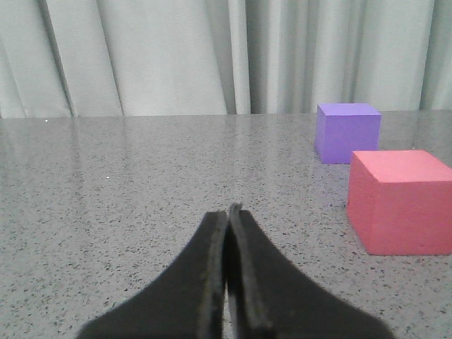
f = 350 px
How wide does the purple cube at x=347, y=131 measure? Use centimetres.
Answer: 7.4 cm
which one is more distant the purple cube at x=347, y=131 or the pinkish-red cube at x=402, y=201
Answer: the purple cube
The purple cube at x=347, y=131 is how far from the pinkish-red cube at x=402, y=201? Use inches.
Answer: 6.8 in
